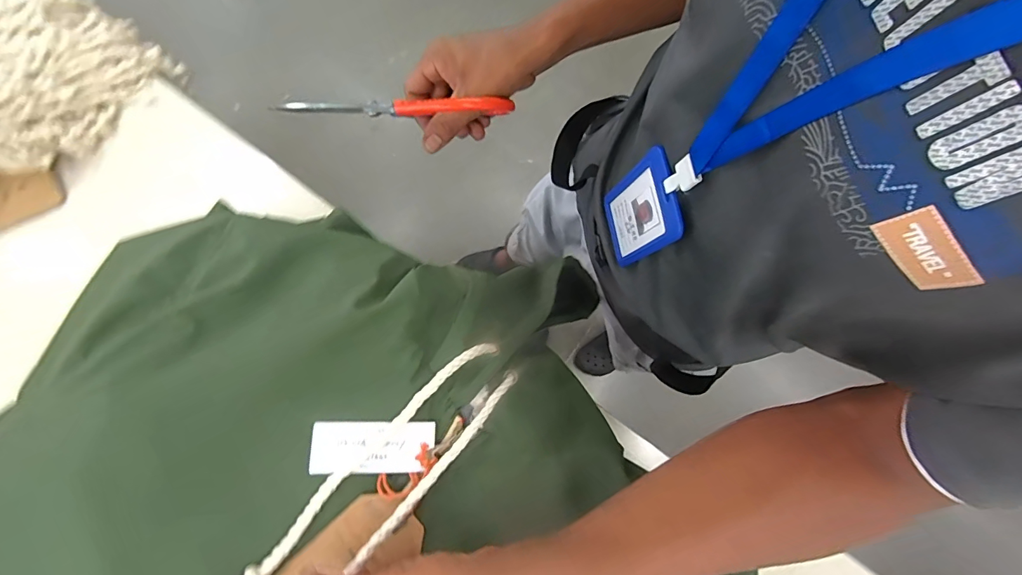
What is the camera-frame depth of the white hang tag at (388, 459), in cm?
30.3
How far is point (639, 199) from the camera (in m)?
0.353
